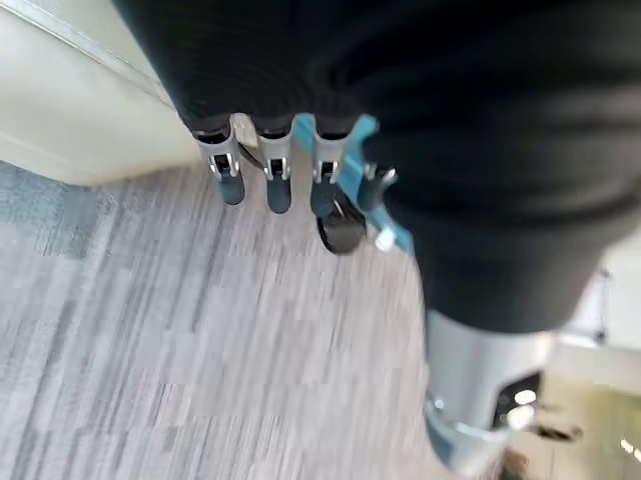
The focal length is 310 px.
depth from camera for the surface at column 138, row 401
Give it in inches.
21.8 in
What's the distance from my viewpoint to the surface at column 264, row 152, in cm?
15.1 cm
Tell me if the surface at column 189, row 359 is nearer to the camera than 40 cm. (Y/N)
N
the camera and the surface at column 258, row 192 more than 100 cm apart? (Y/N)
N
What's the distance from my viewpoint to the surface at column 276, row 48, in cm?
6.4 cm
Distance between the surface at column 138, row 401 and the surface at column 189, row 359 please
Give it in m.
0.104 m
